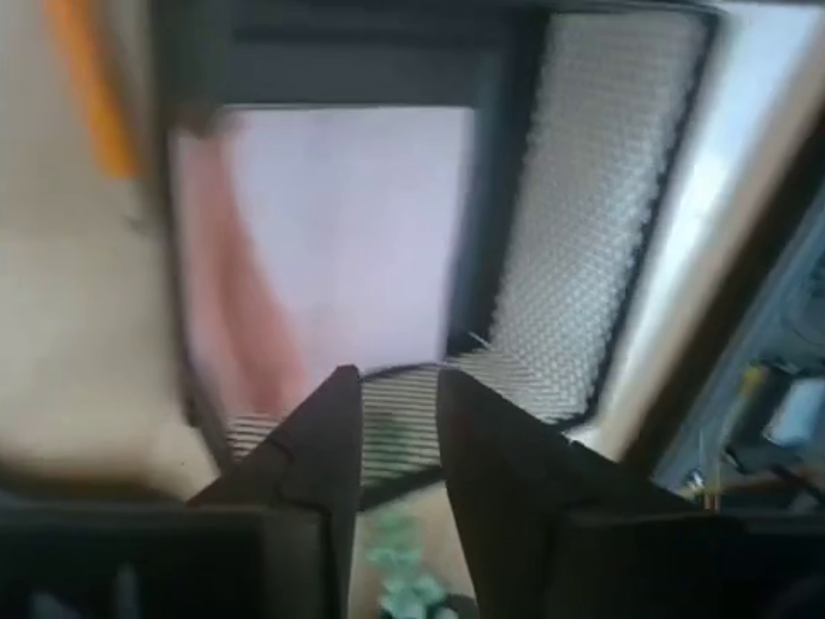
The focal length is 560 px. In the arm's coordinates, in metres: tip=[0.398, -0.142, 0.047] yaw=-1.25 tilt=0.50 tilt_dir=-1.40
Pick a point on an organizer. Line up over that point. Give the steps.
Organizer: at (595, 226)
Where the gripper would land: (283, 305)
Gap right in the image ≈ 0.074 m
Gap up in the image ≈ 0.022 m
Image right, in the arm's axes = (cos(yaw), sin(yaw)) = (cos(-1.25), sin(-1.25)) = (0.315, -0.949)
Image up, in the arm's axes = (-sin(yaw), cos(yaw)) = (0.949, 0.315)
Move = gap right × image right + gap up × image up = 0.074 × (0.315, -0.949) + 0.022 × (0.949, 0.315) = (0.044, -0.063) m
New position = tip + move = (0.398, -0.142) + (0.044, -0.063) = (0.442, -0.205) m
Distance to move = √(0.044² + (-0.063)²) = 0.077 m
Already lined up (within 0.02 m)? 0.077 ≥ 0.02, so no
